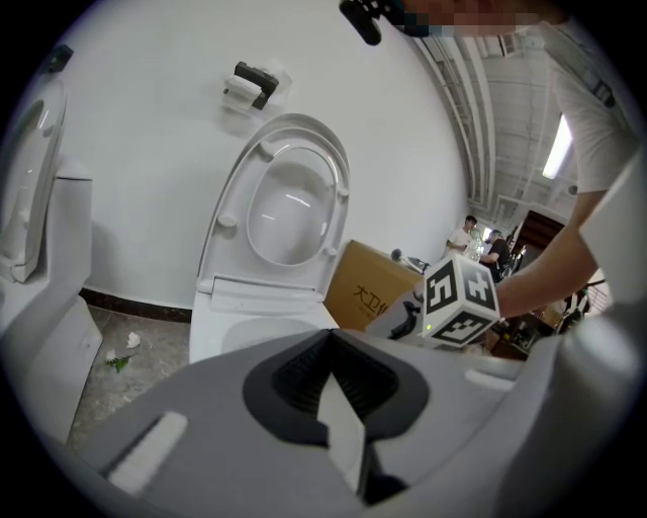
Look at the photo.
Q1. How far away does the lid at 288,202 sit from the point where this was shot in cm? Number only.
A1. 42.7

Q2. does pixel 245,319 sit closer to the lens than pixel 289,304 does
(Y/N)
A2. Y.

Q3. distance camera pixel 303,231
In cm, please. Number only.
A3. 46.9

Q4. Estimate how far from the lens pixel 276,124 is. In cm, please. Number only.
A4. 32.2

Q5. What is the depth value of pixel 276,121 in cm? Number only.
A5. 31.9

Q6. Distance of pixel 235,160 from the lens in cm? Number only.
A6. 46.2

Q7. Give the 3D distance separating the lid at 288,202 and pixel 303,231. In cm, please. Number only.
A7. 9.8

